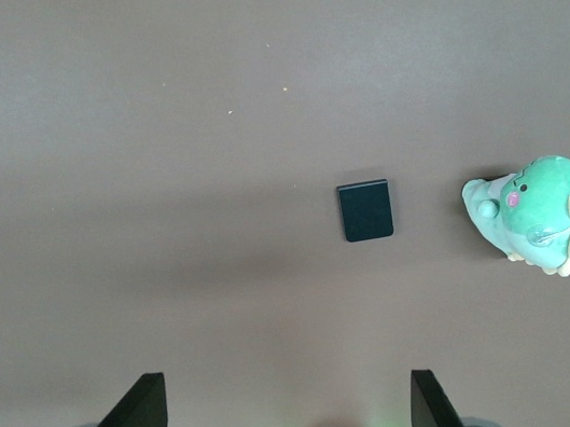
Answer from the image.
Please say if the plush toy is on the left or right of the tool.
right
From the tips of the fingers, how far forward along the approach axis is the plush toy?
roughly 27.6 cm
